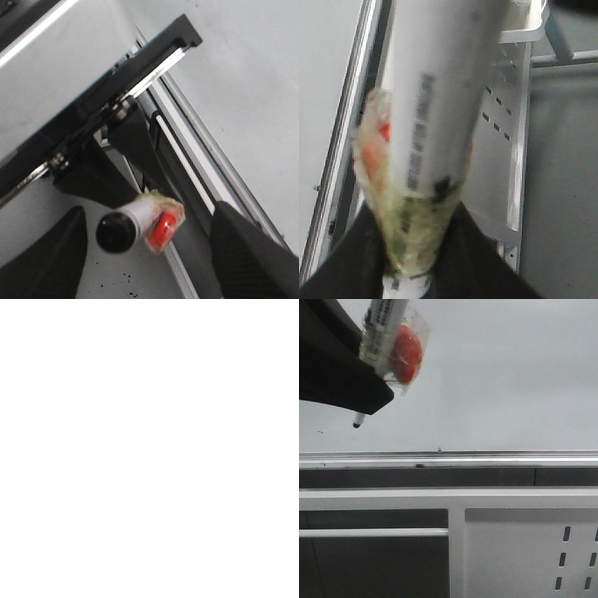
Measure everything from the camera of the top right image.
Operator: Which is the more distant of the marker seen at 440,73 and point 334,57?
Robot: point 334,57
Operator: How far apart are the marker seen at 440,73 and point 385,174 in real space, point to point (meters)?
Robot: 0.032 meters
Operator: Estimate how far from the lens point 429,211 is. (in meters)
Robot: 0.085 meters
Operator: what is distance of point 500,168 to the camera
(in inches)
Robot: 24.9 inches
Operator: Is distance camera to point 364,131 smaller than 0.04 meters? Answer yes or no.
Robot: no
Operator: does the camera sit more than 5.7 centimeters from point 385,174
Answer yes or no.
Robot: yes
